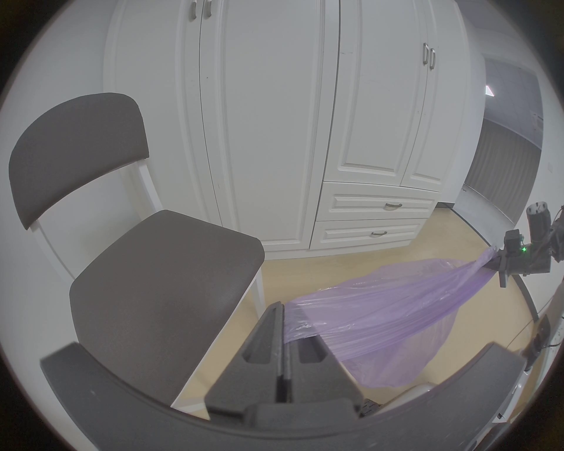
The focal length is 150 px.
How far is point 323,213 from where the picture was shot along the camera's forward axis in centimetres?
63.5

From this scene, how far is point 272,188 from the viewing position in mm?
541

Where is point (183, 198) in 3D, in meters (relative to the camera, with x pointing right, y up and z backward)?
(-0.377, 0.108, -0.515)

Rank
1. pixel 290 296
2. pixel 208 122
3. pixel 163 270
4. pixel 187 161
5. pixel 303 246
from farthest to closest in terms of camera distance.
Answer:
1. pixel 303 246
2. pixel 290 296
3. pixel 187 161
4. pixel 208 122
5. pixel 163 270

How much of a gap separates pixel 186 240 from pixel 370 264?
88.6 cm

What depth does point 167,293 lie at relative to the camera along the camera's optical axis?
0.188m

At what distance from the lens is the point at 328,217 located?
2.136ft

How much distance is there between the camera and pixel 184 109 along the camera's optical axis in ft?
1.094

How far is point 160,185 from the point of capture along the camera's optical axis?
0.466 m

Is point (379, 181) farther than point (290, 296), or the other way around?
point (290, 296)

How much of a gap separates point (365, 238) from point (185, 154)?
0.906m

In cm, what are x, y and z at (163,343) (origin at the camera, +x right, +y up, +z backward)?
(-15.0, -14.9, -13.0)

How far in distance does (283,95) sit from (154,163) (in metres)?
0.481

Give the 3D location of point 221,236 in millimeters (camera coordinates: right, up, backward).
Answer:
(-126, -22, -303)

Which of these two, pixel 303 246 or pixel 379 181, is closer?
pixel 379 181

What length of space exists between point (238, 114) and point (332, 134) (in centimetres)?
30.0

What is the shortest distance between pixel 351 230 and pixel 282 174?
45.0 cm

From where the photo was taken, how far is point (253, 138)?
1.393ft

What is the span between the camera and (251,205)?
0.576m

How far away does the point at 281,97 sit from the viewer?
0.357m

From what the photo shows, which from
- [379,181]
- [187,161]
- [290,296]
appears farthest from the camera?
[290,296]

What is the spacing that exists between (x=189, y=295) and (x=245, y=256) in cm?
11.4

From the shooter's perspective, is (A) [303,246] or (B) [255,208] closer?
(B) [255,208]
